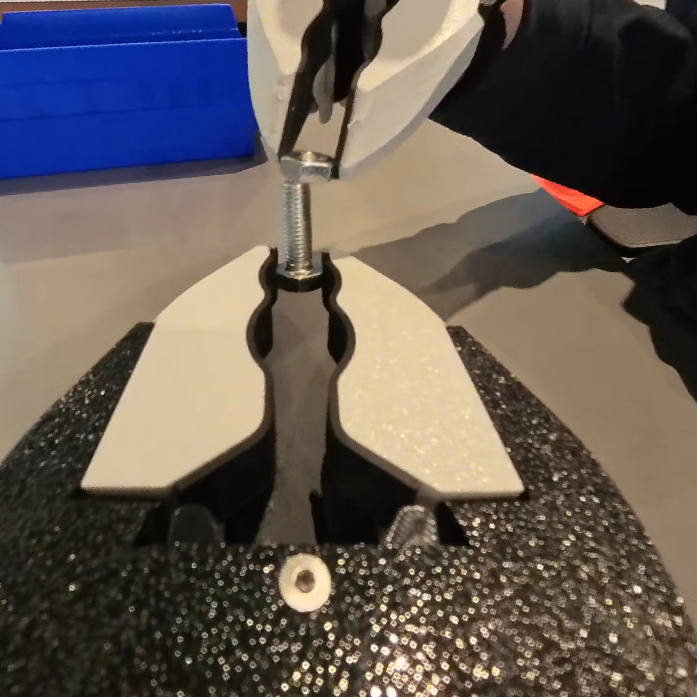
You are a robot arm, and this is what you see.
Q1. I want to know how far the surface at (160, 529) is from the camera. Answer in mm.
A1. 65 mm

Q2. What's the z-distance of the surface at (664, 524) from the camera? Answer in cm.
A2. 18.6 cm

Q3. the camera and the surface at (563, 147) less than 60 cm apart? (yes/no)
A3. yes

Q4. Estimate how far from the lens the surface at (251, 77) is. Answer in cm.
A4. 11.0 cm

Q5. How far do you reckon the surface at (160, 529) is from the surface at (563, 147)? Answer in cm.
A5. 28.4 cm

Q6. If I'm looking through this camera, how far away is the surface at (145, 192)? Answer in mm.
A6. 331 mm

